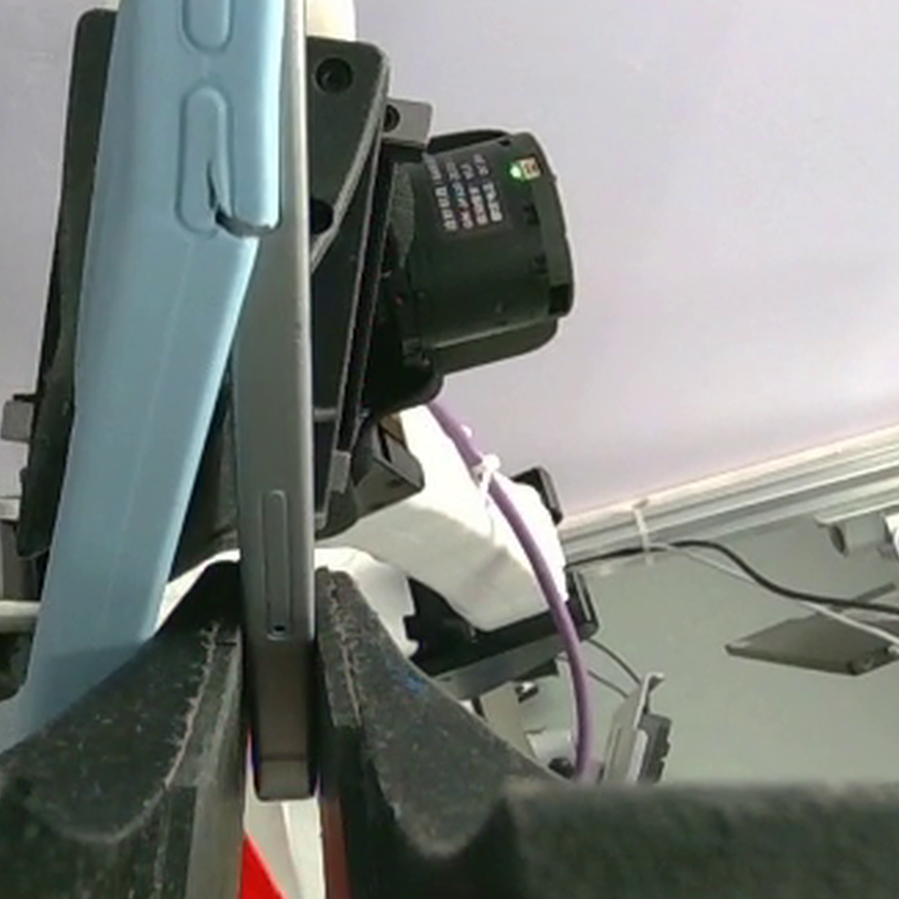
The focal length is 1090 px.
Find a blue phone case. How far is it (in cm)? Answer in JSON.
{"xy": [155, 395], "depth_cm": 10.3}
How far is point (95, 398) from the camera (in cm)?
10.4
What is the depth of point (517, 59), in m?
0.644
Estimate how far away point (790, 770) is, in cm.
292.3
